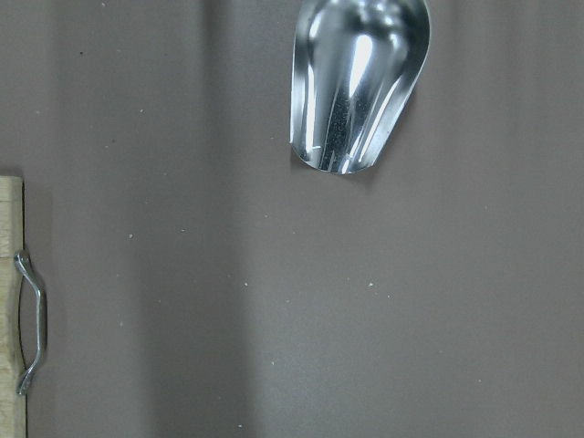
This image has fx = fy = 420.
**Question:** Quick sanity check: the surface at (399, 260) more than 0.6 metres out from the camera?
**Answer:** No

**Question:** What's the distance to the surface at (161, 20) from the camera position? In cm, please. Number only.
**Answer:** 34.3

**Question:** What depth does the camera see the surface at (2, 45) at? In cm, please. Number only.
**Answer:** 34.5

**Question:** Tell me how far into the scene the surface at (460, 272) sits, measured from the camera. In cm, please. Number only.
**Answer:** 34.4

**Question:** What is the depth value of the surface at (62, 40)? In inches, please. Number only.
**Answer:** 13.5

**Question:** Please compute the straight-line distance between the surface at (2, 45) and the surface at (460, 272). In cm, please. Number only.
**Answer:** 42.0

